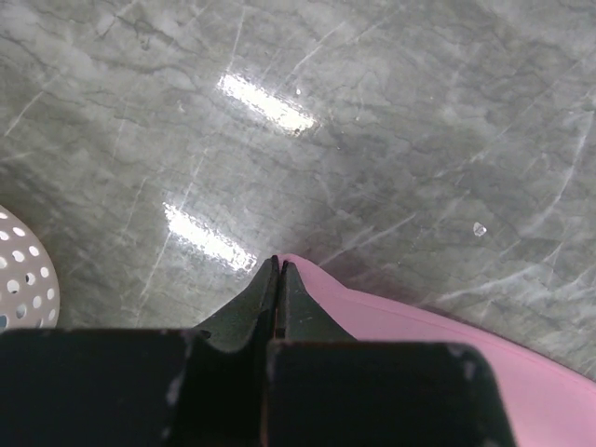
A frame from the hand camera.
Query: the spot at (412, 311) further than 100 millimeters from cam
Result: yes
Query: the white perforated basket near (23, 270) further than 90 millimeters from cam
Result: yes
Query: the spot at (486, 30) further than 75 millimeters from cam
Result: yes
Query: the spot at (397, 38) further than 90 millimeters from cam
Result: yes
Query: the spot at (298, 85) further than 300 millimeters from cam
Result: no
